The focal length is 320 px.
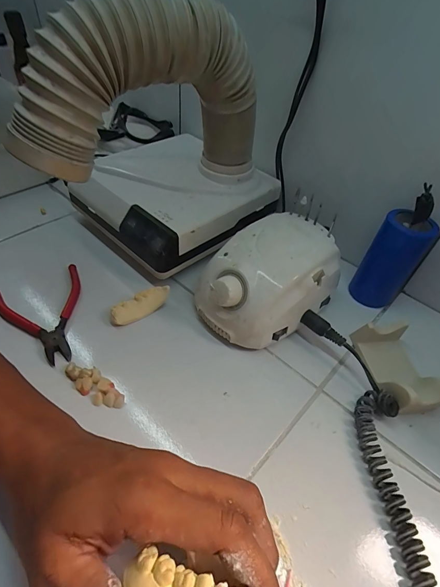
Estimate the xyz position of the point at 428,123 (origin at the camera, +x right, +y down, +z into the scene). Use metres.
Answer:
(0.333, -0.269, 0.536)

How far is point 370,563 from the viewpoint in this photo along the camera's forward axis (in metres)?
0.208

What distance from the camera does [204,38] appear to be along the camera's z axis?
0.260 meters

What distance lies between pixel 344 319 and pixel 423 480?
0.557 feet

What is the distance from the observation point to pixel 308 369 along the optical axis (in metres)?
0.313

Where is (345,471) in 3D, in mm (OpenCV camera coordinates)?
(101, 143, 249)

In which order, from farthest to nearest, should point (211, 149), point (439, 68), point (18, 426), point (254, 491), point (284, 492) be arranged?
point (439, 68) > point (211, 149) > point (284, 492) > point (18, 426) > point (254, 491)

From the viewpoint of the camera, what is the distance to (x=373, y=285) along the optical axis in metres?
0.365

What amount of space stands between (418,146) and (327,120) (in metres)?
0.237

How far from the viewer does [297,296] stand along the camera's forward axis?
297mm

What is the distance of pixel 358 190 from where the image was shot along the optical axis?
0.574m

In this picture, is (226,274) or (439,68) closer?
(226,274)

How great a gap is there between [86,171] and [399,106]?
47.0 cm

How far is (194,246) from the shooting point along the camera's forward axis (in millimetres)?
361

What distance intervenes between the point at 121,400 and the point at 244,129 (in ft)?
0.985

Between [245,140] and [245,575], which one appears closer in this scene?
[245,575]

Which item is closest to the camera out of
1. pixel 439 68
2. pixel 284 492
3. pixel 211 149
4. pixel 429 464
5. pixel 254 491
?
pixel 254 491

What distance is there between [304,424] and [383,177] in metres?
0.483

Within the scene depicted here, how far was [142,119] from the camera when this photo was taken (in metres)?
0.511

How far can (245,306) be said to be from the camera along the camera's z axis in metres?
0.295

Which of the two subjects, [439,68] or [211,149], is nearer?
[211,149]

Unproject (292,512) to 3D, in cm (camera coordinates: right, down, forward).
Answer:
(5.3, 16.0, 22.5)

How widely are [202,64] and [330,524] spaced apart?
14.53 inches
